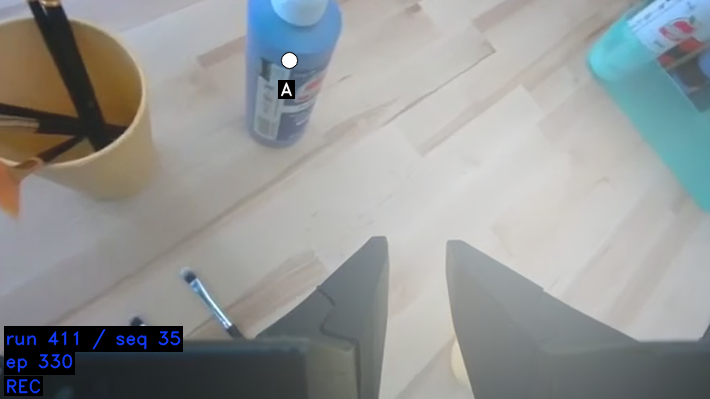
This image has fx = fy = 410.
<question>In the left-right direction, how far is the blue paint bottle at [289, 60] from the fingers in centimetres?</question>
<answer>left 6.0</answer>
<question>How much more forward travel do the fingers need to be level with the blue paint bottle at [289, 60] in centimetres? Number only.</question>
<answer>13.2</answer>
